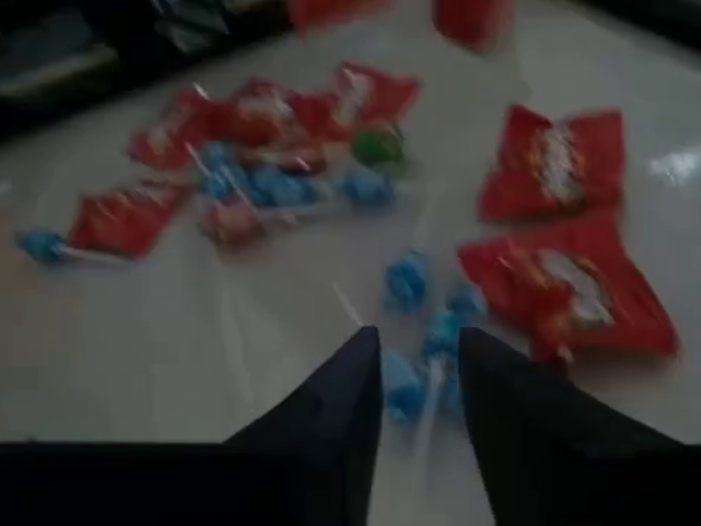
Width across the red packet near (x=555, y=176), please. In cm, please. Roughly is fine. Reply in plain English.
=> For the red packet near (x=555, y=176), the width is 7 centimetres.
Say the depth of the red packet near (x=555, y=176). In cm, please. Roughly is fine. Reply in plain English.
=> The picture puts the red packet near (x=555, y=176) at a depth of 25 centimetres.
